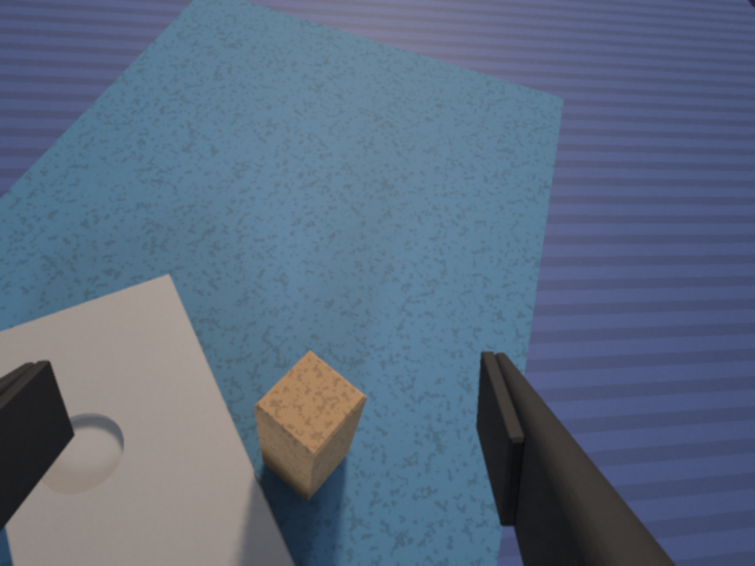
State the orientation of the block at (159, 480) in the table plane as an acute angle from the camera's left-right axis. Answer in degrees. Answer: 60 deg
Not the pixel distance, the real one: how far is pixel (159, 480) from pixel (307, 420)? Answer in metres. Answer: 0.05 m
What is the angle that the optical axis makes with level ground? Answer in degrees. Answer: 56 deg
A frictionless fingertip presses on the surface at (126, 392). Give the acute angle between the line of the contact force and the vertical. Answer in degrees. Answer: 0 deg
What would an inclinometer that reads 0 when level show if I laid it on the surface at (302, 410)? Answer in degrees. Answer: 0 deg
